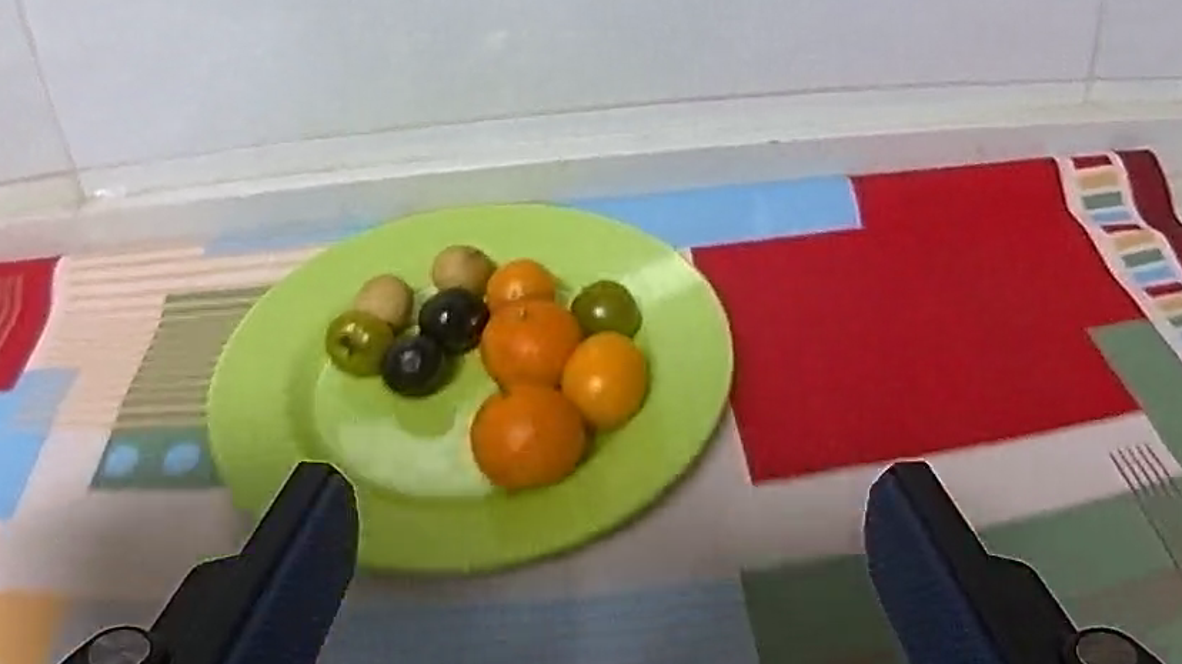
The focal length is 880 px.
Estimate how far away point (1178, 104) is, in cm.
45.9
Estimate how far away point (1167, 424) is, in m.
0.31
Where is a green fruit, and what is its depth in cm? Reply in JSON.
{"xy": [601, 306], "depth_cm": 36.5}
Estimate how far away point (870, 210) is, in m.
0.44
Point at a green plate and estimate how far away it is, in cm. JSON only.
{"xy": [284, 409], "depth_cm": 34.4}
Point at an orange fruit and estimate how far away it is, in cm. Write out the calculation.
Location: (530, 434)
Edges: (475, 463), (575, 413)
Size in pixels = sqrt((575 - 475)^2 + (463 - 413)^2) = 112 px
True size: about 4.0 cm
Distance = focal length * true size / size in pixels = 880 * 4.0 / 112 = 31.4 cm
